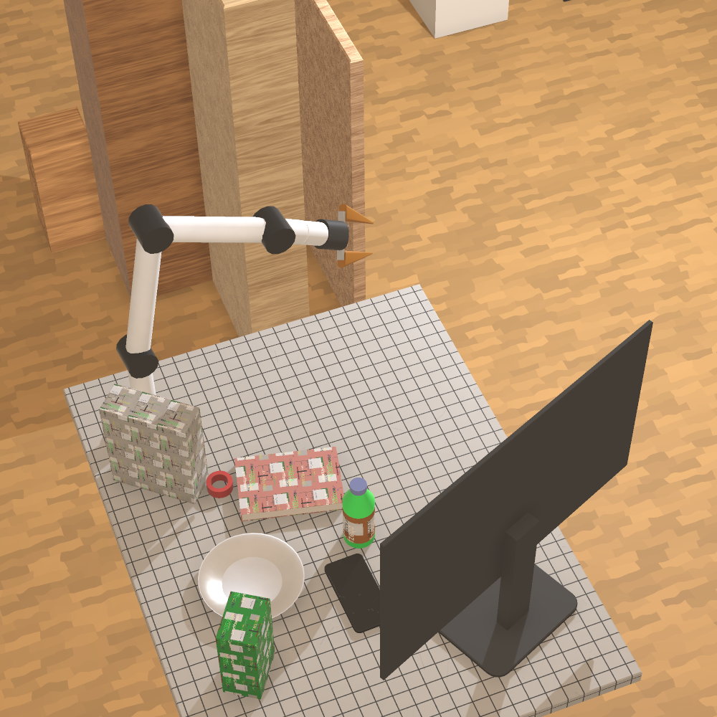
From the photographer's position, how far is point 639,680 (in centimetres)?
285.1

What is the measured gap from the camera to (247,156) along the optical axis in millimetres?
3844

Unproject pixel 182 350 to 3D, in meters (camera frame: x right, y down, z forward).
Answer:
(-0.470, -0.022, 4.469)

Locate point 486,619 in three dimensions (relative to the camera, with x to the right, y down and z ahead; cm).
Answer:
(22.1, 45.1, 289.3)

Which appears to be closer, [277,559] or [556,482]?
[556,482]

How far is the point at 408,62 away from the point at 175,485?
2.530m

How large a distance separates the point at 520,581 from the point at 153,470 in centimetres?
70.8

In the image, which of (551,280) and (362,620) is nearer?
(362,620)

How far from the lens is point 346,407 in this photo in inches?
126.65

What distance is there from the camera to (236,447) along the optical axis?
315.6cm

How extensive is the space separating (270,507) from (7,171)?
224.2 centimetres

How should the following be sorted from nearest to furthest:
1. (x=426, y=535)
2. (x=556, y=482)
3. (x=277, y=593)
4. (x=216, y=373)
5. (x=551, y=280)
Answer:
(x=426, y=535) → (x=556, y=482) → (x=277, y=593) → (x=216, y=373) → (x=551, y=280)

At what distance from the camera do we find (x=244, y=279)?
4.183 m

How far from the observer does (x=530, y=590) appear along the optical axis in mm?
2852

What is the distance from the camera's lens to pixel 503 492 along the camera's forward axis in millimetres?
2591

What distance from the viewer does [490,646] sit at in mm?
2858

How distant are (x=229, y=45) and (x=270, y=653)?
1.404 m
